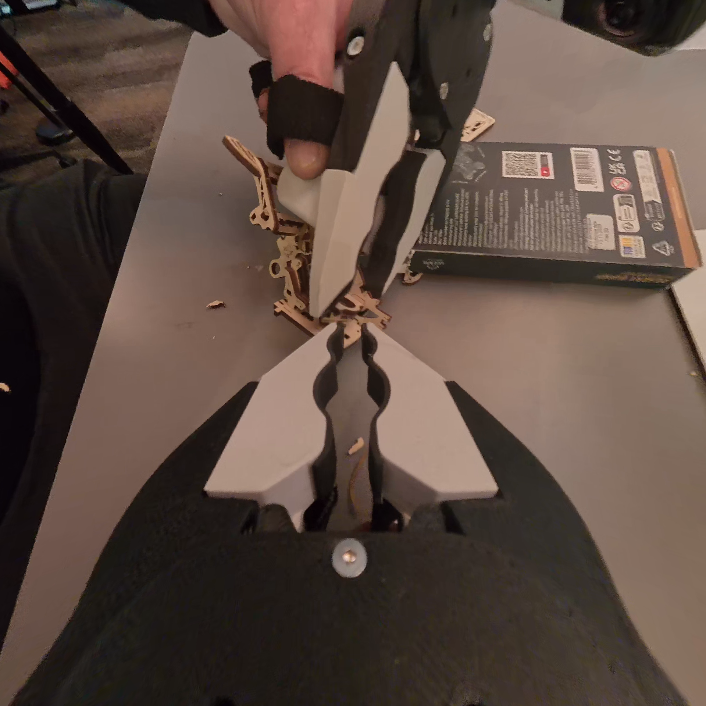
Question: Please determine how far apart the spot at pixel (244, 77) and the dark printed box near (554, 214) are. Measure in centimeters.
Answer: 33.7 centimeters

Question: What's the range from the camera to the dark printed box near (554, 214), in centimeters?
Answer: 18.2 centimeters

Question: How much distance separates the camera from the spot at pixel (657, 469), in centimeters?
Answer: 15.3 centimeters

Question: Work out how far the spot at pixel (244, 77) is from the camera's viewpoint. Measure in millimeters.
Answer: 310 millimeters

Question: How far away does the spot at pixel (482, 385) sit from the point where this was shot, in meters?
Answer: 0.178 meters

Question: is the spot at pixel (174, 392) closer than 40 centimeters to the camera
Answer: yes

